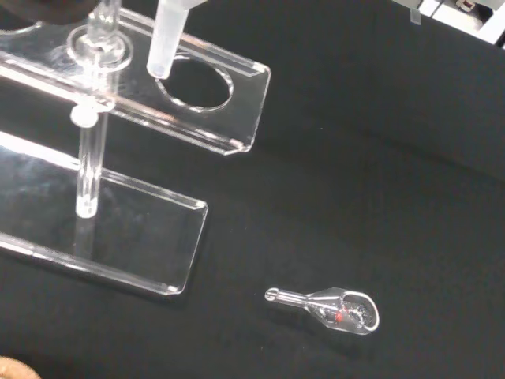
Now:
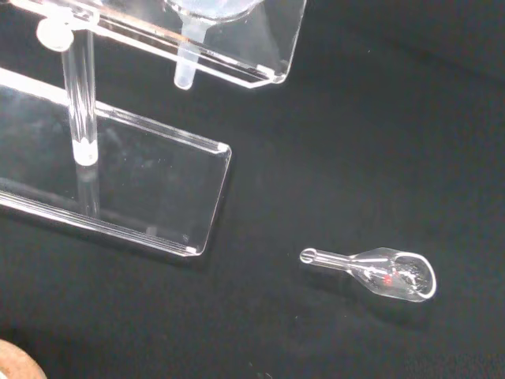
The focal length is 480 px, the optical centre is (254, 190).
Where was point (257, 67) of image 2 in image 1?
[231, 140]
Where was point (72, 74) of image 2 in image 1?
[86, 146]
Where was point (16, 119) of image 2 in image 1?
[27, 179]
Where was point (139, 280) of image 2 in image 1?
[127, 315]
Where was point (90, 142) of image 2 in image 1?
[91, 199]
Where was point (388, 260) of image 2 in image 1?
[338, 297]
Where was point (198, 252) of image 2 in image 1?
[178, 291]
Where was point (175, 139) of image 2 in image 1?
[160, 197]
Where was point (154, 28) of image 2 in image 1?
[156, 112]
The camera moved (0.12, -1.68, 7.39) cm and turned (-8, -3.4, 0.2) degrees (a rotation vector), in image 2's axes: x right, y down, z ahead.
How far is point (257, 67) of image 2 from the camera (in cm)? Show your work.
In image 1: (231, 140)
Lens distortion: small
With the camera's turn undone = (231, 140) rotated by (8, 3.4, -0.2) degrees = (259, 71)
Shift in y = 71 − 67 = 4 px, too small to triangulate
Depth by eye ≈ 19.0 cm
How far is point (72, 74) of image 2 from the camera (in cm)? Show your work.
In image 1: (86, 146)
Lens distortion: small
With the camera's turn undone = (86, 146) rotated by (8, 3.4, -0.2) degrees = (114, 79)
Shift in x = 114 − 72 = 42 px
Pixels from centre = 114 − 254 = -140 px
Depth = (focal length × move right − pixels from centre × move ahead) / shift = (480 × 0.12 − (-140) × 7.39) / 42 = (57.6 − (-1034.6)) / 42 = 1092.2 / 42 = 26.0 cm
